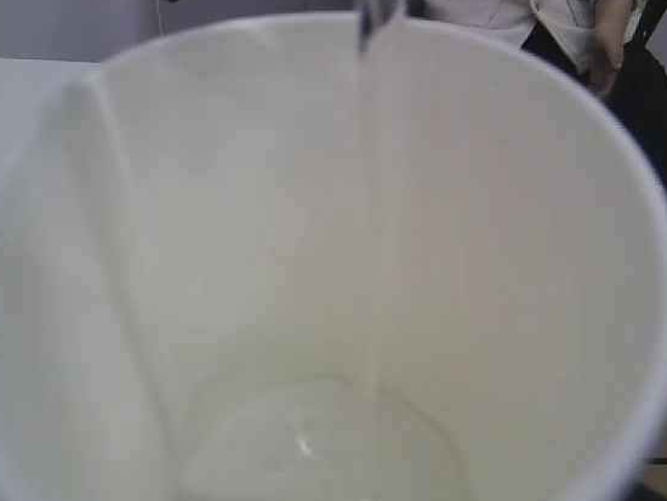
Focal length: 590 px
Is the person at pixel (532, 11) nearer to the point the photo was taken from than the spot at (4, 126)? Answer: no
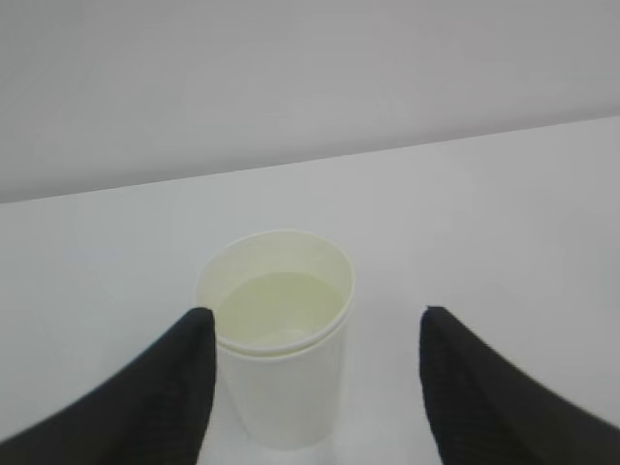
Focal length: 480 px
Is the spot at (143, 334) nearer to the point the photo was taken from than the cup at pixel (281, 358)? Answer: no
